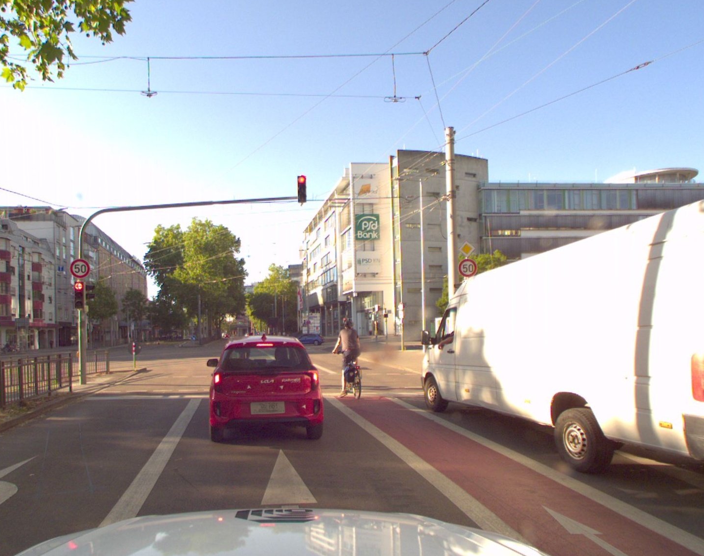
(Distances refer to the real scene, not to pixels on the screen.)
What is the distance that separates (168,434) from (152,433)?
370 mm

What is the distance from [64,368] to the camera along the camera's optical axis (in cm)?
1052

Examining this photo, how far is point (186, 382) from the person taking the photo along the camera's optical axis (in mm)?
13781

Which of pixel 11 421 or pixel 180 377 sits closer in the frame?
pixel 11 421

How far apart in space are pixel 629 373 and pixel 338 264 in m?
73.6

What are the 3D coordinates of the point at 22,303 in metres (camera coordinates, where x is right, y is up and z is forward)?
(-46.57, -3.23, 59.59)

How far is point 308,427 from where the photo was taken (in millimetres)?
6410

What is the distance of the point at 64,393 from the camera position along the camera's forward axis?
33.6 ft

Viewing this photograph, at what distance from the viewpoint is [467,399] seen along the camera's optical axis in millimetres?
8028

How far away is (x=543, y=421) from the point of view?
20.5ft

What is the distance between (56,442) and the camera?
5.87 m

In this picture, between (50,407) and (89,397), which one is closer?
(50,407)

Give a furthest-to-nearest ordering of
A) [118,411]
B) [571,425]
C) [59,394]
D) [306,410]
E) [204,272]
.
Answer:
[204,272]
[59,394]
[118,411]
[306,410]
[571,425]

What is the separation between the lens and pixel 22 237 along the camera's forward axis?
65.1 m

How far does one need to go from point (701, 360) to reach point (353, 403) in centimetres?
666

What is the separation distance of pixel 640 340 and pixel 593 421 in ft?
3.57

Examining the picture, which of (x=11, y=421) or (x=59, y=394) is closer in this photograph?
(x=11, y=421)

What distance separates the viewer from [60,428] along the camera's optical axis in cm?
681

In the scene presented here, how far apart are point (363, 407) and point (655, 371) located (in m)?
5.70

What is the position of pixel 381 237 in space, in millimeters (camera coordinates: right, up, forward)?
(3476, 5471, 70965)

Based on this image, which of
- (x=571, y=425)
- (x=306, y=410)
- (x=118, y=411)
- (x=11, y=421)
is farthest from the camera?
(x=118, y=411)

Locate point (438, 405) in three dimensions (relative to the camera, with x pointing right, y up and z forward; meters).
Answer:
(1.55, -2.41, 9.23)

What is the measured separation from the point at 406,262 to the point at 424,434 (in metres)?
59.4
